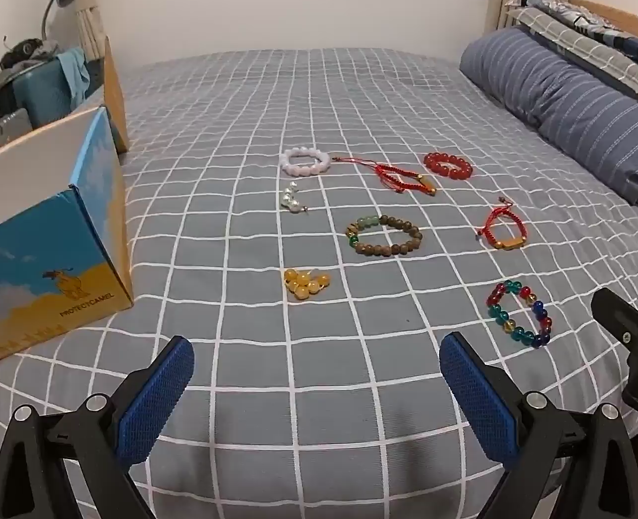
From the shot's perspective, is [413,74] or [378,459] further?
[413,74]

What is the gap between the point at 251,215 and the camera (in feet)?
0.96

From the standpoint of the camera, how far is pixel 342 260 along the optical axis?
10.07 inches

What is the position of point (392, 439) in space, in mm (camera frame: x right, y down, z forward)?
(42, 102, 149)

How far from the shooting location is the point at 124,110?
438 mm

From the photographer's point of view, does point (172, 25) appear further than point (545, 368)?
Yes

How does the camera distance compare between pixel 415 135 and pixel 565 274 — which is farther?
pixel 415 135

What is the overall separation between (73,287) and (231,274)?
0.13 m

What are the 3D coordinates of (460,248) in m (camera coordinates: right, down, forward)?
(0.133, -0.010, 0.267)

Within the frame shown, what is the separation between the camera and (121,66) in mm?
932

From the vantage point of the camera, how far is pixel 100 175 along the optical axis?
8.30 inches

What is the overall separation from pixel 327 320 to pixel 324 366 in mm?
37

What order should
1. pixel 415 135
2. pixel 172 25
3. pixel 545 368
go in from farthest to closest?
pixel 172 25 → pixel 415 135 → pixel 545 368

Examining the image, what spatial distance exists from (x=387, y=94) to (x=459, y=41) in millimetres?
692

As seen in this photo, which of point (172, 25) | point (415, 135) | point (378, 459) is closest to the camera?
point (378, 459)

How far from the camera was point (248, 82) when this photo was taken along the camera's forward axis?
78.6 centimetres

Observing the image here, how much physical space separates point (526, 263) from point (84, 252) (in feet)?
1.25

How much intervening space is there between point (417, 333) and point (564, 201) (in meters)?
0.36

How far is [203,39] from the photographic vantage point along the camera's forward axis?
926 mm

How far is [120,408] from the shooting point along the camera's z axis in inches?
2.45

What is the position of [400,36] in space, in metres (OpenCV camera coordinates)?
(0.334, -0.905, 0.970)

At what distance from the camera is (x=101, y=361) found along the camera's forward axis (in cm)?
17.0

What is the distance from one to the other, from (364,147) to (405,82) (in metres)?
0.60
